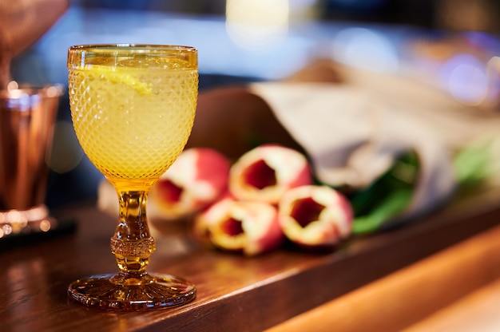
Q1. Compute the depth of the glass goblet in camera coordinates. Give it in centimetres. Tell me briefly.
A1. The depth is 70.7 centimeters.

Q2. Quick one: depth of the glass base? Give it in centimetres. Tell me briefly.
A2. Maybe 71.5 centimeters.

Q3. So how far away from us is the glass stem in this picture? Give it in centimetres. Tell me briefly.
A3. 72.9 centimeters or so.

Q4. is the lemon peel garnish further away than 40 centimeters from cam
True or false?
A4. true

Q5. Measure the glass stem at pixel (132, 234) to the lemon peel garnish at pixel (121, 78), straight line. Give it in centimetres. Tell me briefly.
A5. About 10.5 centimeters, straight-line.

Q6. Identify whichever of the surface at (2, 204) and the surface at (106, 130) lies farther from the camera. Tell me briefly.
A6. The more distant is the surface at (2, 204).

